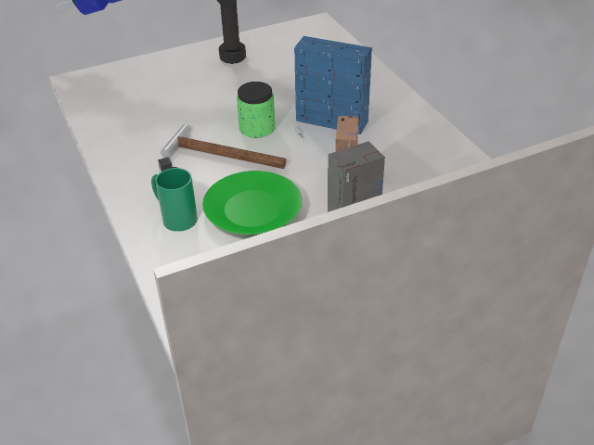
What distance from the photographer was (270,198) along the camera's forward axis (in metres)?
1.62

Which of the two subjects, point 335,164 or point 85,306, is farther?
point 85,306

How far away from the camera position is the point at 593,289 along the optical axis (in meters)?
2.31

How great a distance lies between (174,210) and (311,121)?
48.0cm

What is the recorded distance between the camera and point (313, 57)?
1714 mm

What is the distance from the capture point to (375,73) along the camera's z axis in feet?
6.61

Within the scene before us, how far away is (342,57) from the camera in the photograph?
1.69 metres

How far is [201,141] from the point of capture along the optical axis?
1.75 m

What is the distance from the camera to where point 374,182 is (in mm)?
1490

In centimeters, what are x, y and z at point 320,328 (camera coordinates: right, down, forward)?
(4.0, 18.1, 127.7)

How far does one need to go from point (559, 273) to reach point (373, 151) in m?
0.45

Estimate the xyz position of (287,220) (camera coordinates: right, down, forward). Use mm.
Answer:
(-20, -5, 1542)

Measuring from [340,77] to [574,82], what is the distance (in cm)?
186.6

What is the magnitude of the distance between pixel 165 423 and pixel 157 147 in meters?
0.74

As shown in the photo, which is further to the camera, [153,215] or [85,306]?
[85,306]

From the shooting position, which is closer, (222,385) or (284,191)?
(222,385)

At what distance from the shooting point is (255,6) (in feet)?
12.54
